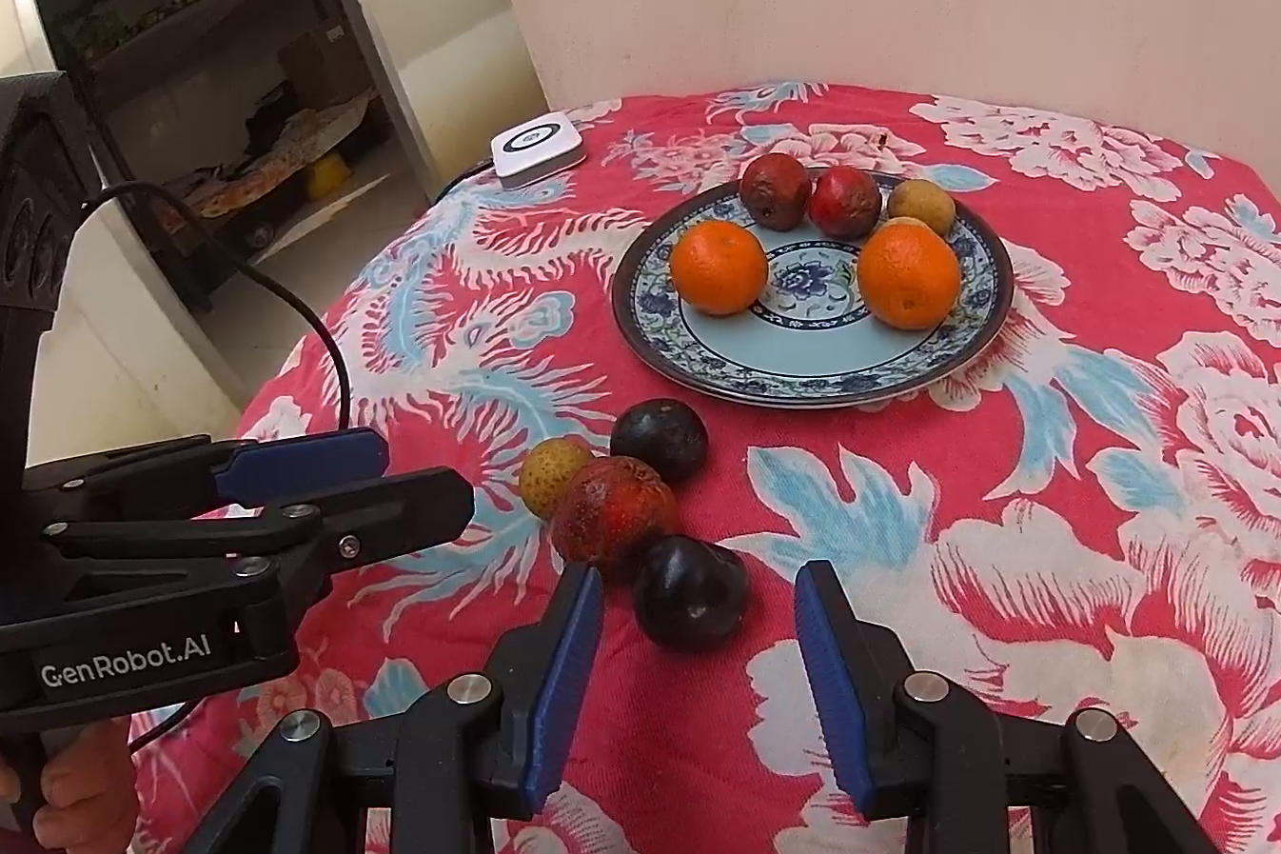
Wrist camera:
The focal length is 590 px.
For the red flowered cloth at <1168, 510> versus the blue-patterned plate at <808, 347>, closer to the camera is the red flowered cloth.
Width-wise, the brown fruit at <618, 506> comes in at 3.1 cm.
